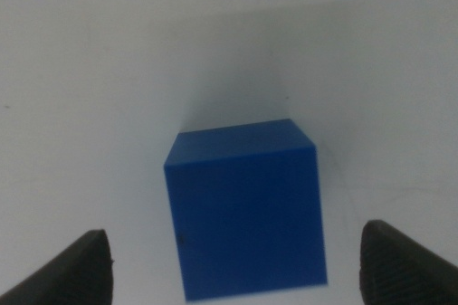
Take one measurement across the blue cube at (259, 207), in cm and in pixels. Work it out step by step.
True size ~ 5.0 cm
Endpoints: (172, 218), (320, 200)
Apparent size = sqrt((320 - 172)**2 + (218 - 200)**2) = 149 px
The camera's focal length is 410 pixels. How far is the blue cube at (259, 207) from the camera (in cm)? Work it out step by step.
Depth = focal length * true size / apparent size = 410 * 5.0 / 149 = 13.8 cm
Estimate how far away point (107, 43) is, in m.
0.17
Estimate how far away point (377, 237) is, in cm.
10.5
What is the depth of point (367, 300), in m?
0.12
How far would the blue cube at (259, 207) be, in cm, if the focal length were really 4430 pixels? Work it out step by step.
Depth = focal length * true size / apparent size = 4430 * 5.0 / 149 = 148.7 cm
